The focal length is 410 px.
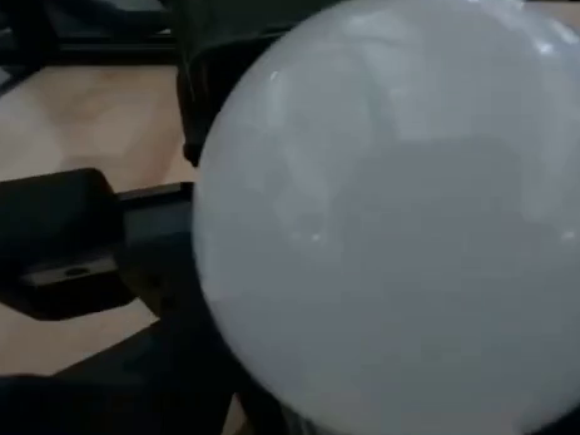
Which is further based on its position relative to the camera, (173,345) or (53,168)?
(53,168)

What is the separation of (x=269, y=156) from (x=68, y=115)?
407 mm

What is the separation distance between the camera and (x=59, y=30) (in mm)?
508

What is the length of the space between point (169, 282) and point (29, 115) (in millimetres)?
365

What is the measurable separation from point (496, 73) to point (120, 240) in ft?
0.346

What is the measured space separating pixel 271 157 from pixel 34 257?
9.2cm

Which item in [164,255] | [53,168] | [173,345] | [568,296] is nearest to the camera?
[568,296]

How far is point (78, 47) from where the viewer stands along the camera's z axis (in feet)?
1.643

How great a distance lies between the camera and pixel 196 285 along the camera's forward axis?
0.121 m

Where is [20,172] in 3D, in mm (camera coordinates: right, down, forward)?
(-201, -34, 320)

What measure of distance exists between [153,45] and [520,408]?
540mm

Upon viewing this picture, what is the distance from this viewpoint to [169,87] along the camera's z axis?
45.2 cm

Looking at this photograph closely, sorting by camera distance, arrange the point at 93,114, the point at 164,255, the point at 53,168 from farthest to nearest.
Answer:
1. the point at 93,114
2. the point at 53,168
3. the point at 164,255

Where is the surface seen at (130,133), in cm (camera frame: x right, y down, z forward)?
(-13.9, -7.4, 36.9)

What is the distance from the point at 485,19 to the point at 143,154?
32.1cm

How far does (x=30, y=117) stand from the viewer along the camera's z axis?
39.4 centimetres

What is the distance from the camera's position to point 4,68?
0.493m

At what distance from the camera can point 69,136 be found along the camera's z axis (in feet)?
1.199

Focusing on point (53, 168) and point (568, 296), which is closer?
point (568, 296)

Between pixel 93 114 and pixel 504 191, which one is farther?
pixel 93 114

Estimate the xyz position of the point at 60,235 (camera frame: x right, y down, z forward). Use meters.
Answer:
(-0.061, 0.005, 0.114)

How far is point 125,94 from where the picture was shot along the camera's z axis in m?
0.437

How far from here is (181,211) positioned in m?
0.125
